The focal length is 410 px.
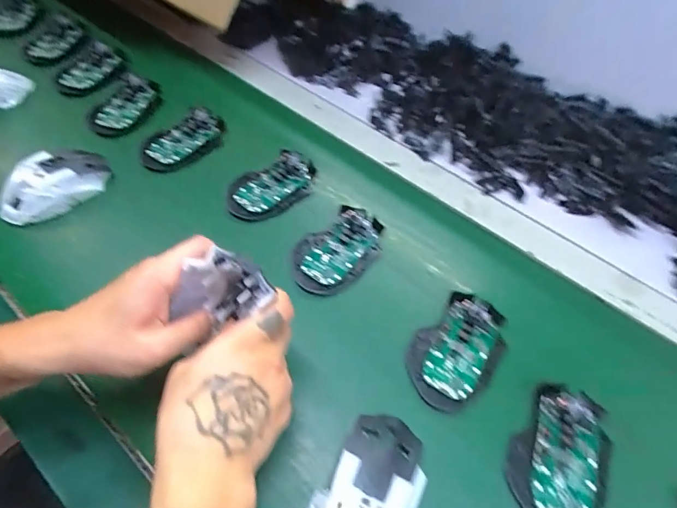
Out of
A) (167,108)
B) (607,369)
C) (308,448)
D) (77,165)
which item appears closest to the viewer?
(308,448)

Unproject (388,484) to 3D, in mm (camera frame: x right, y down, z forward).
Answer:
(35, 161, 287)

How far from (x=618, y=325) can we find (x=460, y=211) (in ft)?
0.667

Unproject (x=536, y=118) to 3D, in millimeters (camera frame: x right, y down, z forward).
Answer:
(261, -178, 539)

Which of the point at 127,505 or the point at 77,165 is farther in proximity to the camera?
the point at 77,165

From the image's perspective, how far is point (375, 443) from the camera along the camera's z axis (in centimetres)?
31.7

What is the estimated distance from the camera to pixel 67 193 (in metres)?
0.443

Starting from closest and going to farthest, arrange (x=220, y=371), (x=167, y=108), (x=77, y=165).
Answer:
1. (x=220, y=371)
2. (x=77, y=165)
3. (x=167, y=108)

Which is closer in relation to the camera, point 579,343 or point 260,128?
point 579,343

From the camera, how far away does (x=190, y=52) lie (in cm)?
67.4

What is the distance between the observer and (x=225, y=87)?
1.967 feet

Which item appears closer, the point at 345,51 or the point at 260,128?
the point at 260,128

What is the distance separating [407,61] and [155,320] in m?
0.572

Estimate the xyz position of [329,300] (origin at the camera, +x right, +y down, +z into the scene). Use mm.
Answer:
(-9, 47, 412)

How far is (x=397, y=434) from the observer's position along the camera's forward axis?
1.074ft

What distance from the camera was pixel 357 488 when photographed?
11.21 inches

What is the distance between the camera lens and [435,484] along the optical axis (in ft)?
1.048

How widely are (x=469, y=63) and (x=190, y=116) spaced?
1.322 feet

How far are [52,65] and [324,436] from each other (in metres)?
0.637

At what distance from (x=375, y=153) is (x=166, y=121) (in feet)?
0.918

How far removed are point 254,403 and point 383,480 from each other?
11.1cm

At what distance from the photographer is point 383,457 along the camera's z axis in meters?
0.303

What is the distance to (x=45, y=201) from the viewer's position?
42.7 centimetres
